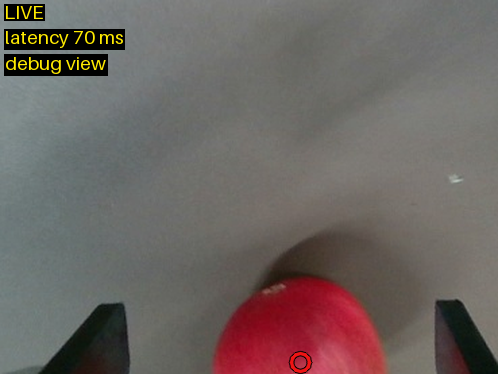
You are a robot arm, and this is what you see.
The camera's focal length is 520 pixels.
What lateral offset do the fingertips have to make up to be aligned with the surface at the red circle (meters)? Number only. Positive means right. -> 0.004
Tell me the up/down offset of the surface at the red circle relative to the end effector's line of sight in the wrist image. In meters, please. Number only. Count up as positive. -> -0.050
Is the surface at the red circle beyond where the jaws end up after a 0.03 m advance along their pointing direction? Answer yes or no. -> Yes.
